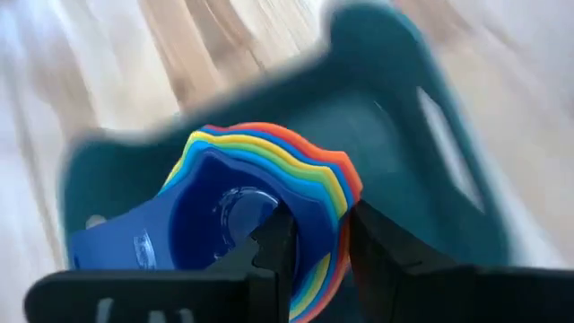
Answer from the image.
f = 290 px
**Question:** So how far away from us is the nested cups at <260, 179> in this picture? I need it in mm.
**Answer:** 91

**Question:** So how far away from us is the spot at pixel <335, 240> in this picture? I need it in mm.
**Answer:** 86

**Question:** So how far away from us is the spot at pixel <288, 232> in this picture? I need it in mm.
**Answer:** 78

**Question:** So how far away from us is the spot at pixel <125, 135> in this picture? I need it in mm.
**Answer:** 258

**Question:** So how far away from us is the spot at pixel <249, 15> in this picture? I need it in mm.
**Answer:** 225

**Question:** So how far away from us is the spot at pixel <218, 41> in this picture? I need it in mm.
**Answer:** 232

